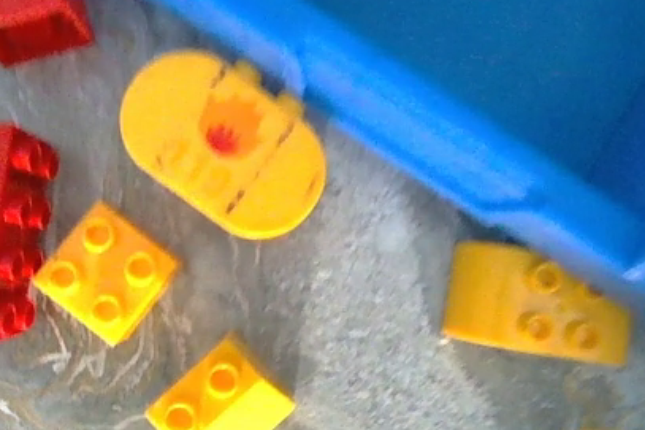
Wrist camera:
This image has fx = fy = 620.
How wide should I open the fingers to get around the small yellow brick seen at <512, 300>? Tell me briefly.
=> Maybe 30 mm.
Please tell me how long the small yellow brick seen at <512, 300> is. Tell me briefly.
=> Probably 58 mm.
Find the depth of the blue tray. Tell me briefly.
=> That's 216 mm.
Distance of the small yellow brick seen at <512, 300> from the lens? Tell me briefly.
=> I'd say 195 mm.
